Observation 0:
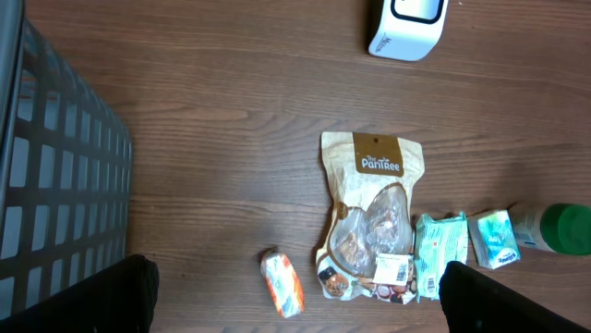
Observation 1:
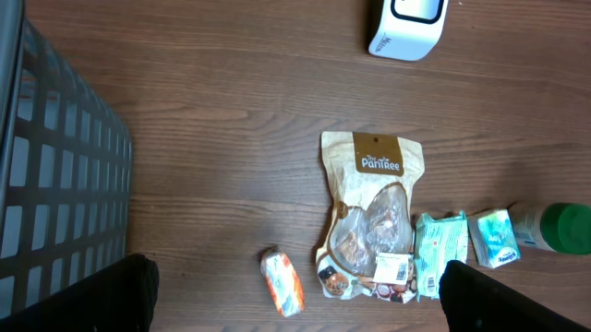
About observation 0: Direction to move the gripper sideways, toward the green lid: right.
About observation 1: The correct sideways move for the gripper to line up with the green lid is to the right.
